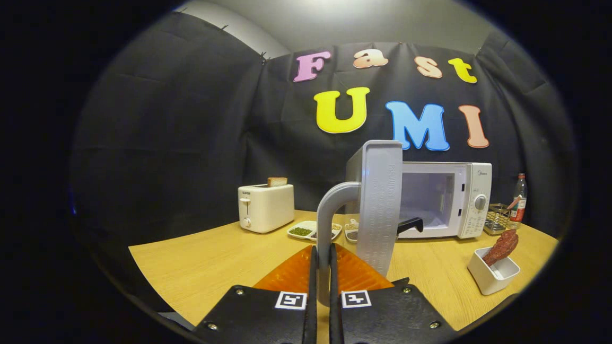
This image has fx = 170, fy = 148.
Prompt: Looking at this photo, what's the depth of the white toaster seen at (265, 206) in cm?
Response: Roughly 52.0 centimetres.

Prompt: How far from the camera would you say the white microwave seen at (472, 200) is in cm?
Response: Roughly 26.9 centimetres from the viewpoint.

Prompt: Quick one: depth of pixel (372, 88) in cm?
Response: The camera is 82.1 centimetres from pixel (372, 88).

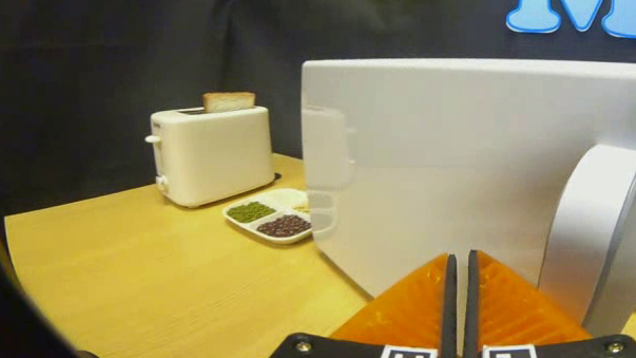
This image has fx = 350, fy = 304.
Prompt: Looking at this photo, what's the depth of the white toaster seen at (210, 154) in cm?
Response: Roughly 57.1 centimetres.

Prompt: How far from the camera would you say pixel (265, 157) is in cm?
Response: Roughly 66.3 centimetres from the viewpoint.

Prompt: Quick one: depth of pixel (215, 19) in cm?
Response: The camera is 97.0 centimetres from pixel (215, 19).

